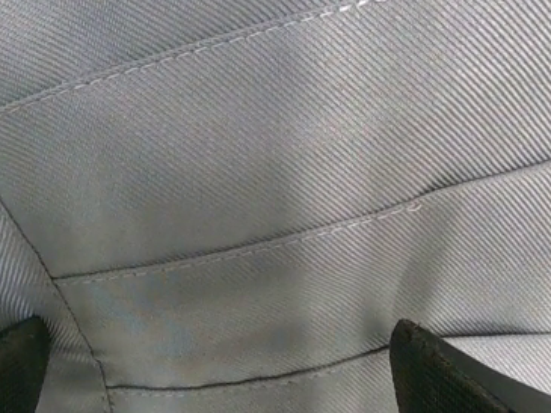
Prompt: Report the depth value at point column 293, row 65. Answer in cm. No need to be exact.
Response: About 11 cm

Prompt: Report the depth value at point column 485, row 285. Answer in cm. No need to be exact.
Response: About 14 cm

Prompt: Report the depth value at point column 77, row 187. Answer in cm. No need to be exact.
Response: About 12 cm

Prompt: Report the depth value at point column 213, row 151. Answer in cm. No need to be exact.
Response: About 11 cm

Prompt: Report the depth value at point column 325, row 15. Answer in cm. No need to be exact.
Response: About 11 cm

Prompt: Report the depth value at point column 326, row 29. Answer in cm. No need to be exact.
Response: About 11 cm

